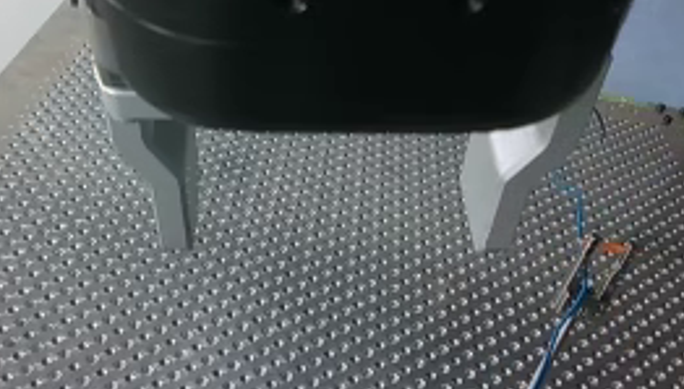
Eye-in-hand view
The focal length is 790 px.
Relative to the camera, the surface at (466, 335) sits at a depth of 660 millimeters.
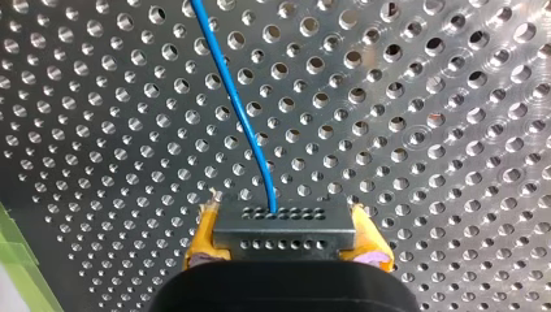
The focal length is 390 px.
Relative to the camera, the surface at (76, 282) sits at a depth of 353 millimeters.
